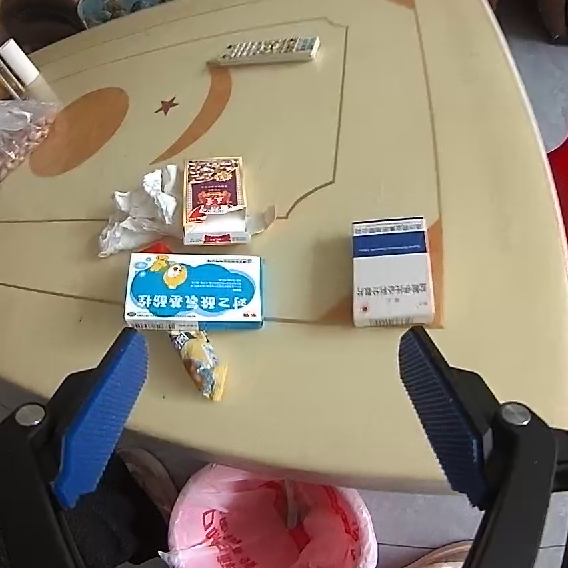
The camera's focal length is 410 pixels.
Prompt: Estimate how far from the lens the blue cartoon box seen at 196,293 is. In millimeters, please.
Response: 325

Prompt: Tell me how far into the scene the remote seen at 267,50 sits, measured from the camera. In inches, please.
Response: 20

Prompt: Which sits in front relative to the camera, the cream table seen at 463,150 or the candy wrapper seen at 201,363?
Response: candy wrapper

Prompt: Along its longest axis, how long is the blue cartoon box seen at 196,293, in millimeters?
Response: 113

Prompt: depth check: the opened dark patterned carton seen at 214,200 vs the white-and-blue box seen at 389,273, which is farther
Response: opened dark patterned carton

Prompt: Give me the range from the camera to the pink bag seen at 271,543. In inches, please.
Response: 21

